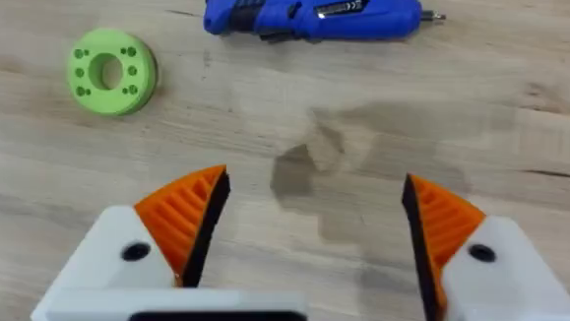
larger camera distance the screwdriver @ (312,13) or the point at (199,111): point at (199,111)
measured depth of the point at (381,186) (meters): 0.364
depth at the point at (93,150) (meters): 0.406
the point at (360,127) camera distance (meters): 0.362
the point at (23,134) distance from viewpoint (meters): 0.417
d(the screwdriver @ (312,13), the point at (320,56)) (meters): 0.052
